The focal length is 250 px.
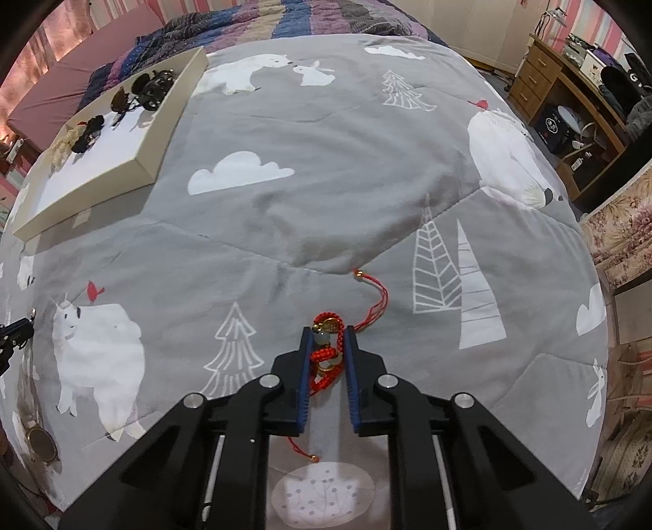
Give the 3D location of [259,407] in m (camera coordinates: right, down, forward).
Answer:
(-0.019, 0.039, 0.061)

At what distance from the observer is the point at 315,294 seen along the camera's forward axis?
13.8 cm

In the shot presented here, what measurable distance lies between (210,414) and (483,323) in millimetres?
147

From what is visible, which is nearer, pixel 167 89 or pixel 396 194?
pixel 396 194

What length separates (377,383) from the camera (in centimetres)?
7.1

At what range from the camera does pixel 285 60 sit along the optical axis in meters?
0.221

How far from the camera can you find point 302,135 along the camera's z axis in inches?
6.89

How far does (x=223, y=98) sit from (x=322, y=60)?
121mm

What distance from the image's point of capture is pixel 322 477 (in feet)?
0.341

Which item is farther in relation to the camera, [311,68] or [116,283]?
[311,68]

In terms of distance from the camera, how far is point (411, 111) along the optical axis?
18.3cm

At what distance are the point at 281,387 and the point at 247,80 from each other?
289 mm

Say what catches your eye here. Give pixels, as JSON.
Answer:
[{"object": "floral chair", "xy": [623, 228]}, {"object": "wooden desk", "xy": [571, 82]}]

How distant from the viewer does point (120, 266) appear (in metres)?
0.146

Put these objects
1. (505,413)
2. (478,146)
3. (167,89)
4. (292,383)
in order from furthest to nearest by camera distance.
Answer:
(167,89) → (478,146) → (505,413) → (292,383)

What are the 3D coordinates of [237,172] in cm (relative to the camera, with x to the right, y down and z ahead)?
(-6.5, -7.0, 16.7)

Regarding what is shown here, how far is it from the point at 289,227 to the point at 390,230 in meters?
0.061

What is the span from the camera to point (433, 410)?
6.3cm
